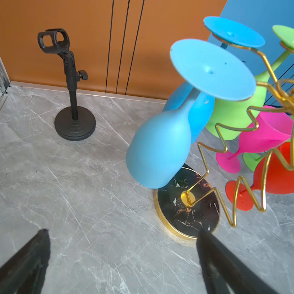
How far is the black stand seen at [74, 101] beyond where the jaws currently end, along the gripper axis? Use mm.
Still 342 millimetres.
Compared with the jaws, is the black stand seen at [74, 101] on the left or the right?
Left for the black stand seen at [74, 101].
